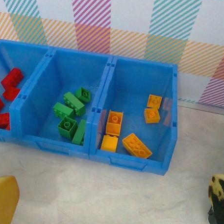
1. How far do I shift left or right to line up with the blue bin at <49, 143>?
left by 12.5 centimeters
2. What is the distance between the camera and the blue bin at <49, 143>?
~38.5 centimeters
